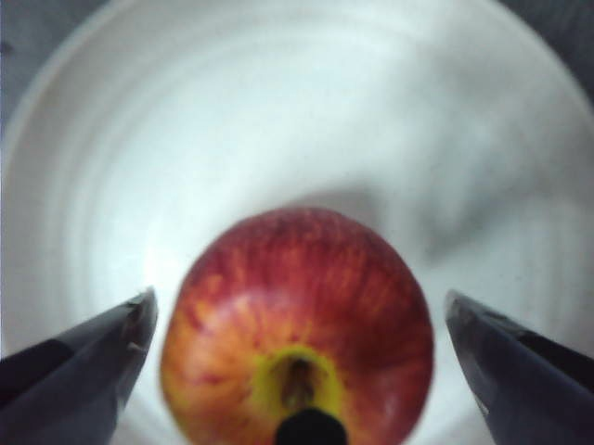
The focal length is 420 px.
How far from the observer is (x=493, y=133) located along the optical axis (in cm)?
13.4

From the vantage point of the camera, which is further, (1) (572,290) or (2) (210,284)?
(1) (572,290)

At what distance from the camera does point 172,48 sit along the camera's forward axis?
0.14 meters

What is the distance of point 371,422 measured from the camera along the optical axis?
0.09 metres

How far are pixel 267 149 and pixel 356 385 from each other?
89mm

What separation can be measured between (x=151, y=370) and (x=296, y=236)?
10.6cm

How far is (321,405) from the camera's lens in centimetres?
9.3

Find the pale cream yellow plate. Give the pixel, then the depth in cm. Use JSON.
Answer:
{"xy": [139, 140], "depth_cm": 14.7}

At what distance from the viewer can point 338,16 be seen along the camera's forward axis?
0.13 meters

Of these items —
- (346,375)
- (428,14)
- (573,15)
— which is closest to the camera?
(346,375)

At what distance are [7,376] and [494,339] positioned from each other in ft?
0.35

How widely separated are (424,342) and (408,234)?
0.196ft

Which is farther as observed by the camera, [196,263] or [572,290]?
[572,290]

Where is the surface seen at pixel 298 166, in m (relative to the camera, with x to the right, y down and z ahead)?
(-0.002, -0.020, 0.150)

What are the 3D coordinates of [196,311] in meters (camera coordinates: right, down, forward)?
(-0.023, 0.020, 0.091)

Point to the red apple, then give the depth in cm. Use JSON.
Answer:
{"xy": [299, 324], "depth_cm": 8.7}

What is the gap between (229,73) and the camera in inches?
5.63

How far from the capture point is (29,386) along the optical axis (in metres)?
0.08

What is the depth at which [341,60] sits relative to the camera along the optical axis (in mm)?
139
